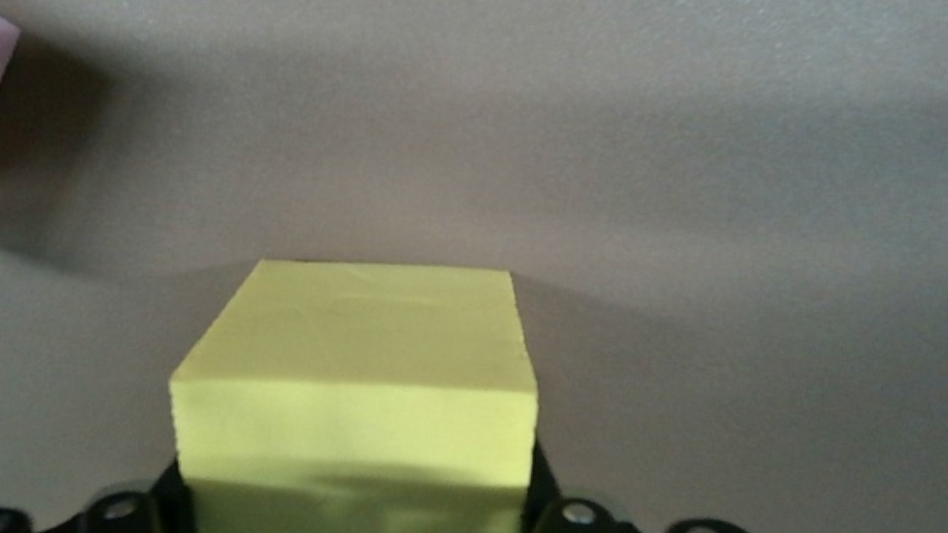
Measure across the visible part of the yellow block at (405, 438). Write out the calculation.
True size ≈ 6.4 cm
Edge pixels: (177, 438), (533, 438)
Apparent size = 533 - 177 = 356 px
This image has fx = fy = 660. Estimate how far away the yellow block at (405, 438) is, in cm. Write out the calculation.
Depth = focal length * true size / apparent size = 660 * 6.4 / 356 = 11.9 cm
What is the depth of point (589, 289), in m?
0.17
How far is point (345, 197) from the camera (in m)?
0.16
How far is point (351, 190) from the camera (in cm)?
16.2
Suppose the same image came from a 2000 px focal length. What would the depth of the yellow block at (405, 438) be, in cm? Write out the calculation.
Depth = focal length * true size / apparent size = 2000 * 6.4 / 356 = 36.0 cm
